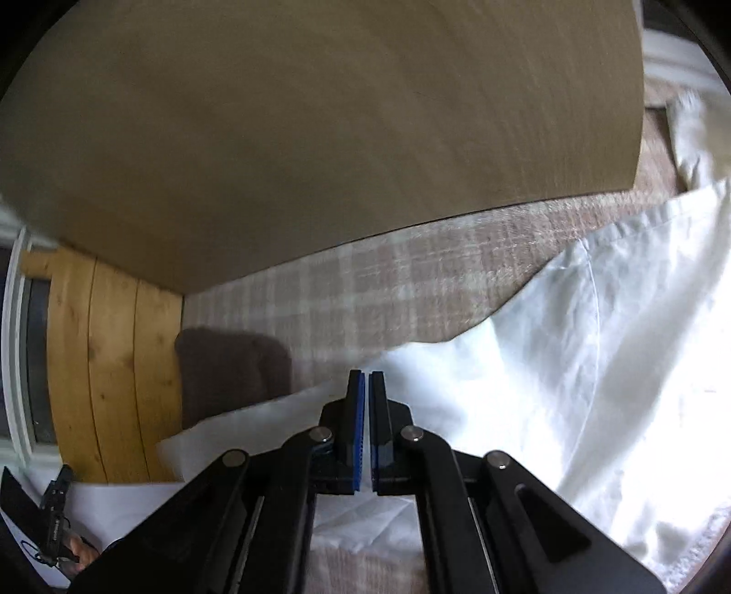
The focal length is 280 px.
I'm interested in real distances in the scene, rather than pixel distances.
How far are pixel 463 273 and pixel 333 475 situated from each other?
157mm

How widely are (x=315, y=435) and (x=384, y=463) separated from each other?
0.072ft

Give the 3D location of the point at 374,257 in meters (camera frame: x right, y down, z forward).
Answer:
(0.008, -0.038, 0.228)

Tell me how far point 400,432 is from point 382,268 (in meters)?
0.159

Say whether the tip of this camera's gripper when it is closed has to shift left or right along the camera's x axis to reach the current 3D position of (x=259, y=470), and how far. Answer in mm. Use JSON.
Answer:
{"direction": "left", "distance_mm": 31}

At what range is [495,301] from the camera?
171mm

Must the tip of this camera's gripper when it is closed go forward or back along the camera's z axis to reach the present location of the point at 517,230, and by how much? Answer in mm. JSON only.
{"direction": "forward", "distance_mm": 37}

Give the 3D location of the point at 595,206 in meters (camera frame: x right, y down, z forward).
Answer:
(0.155, -0.066, 0.133)

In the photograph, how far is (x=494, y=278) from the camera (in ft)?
0.567

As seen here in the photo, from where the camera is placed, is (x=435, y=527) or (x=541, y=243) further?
(x=541, y=243)

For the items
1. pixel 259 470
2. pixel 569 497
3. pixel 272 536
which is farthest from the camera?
pixel 569 497

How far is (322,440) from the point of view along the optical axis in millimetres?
74

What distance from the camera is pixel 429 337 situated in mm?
194

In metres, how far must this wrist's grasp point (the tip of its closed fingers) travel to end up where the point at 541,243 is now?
0.140

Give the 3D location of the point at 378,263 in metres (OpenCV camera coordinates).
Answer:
(0.011, -0.033, 0.226)

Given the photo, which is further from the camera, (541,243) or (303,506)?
(541,243)

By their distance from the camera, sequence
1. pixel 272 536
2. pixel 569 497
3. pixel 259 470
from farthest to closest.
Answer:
pixel 569 497
pixel 259 470
pixel 272 536

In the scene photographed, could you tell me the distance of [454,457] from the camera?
0.065 m

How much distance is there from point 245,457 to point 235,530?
2.3 cm

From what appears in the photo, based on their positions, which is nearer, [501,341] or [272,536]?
[272,536]

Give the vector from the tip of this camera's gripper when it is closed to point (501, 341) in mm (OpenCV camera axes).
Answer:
(87, -13, 37)

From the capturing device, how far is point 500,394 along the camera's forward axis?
15.7 centimetres

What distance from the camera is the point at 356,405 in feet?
0.311

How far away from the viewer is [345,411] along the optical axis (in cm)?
9.2

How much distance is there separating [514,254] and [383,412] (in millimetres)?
138

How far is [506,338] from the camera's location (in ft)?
0.539

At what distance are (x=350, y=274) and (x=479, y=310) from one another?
0.114m
